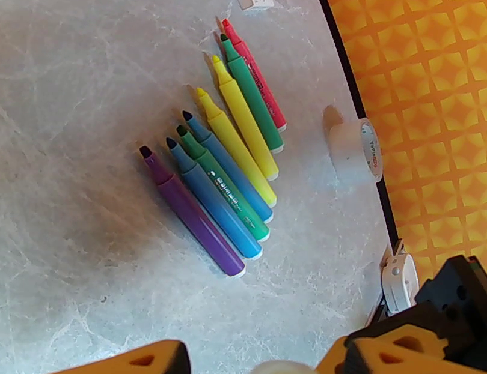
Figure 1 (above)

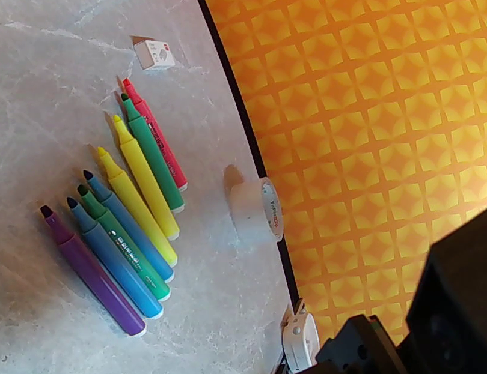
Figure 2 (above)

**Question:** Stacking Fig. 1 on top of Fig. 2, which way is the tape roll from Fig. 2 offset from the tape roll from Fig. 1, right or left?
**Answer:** Left.

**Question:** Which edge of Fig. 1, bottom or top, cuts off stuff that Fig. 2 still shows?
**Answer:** Top.

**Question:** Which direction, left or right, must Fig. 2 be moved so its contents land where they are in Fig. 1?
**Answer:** Right.

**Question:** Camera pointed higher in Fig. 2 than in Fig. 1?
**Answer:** Yes.

